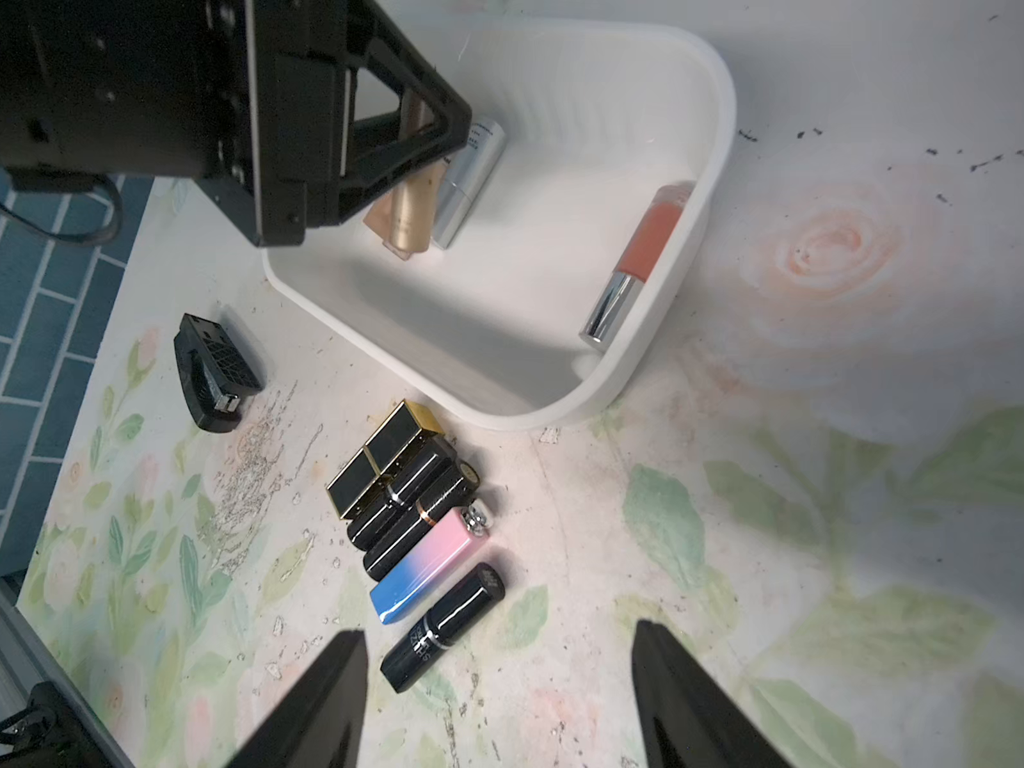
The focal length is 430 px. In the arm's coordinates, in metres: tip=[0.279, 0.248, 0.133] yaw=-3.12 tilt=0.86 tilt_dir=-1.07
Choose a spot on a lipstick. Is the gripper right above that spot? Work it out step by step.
Lipstick: at (476, 593)
Going straight down, the gripper lands at: (615, 584)
Error right in the picture ≈ -0.063 m
Error up in the picture ≈ -0.006 m
Picture right, in the arm's axes = (cos(yaw), sin(yaw)) = (cos(-3.12), sin(-3.12)) = (-1.000, -0.022)
Picture up, in the arm's axes = (-sin(yaw), cos(yaw)) = (0.022, -1.000)
Move = error right × picture right + error up × picture up = -0.063 × (-1.000, -0.022) + (-0.006) × (0.022, -1.000) = (0.063, 0.007) m
Goal = tip + move = (0.279, 0.248) + (0.063, 0.007) = (0.342, 0.255) m
Distance to move = √(0.063² + 0.007²) = 0.063 m
Lined up (within 0.02 m)? 0.063 ≥ 0.02, so no
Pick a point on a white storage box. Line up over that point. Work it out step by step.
White storage box: at (608, 100)
Going straight down, the gripper lands at: (615, 584)
Error right in the picture ≈ 0.020 m
Error up in the picture ≈ 0.222 m
Picture right, in the arm's axes = (cos(yaw), sin(yaw)) = (cos(-3.12), sin(-3.12)) = (-1.000, -0.022)
Picture up, in the arm's axes = (-sin(yaw), cos(yaw)) = (0.022, -1.000)
Move = error right × picture right + error up × picture up = 0.020 × (-1.000, -0.022) + 0.222 × (0.022, -1.000) = (-0.015, -0.222) m
Goal = tip + move = (0.279, 0.248) + (-0.015, -0.222) = (0.264, 0.026) m
Distance to move = √((-0.015)² + (-0.222)²) = 0.223 m
Lined up already (within 0.02 m)? 0.223 ≥ 0.02, so no
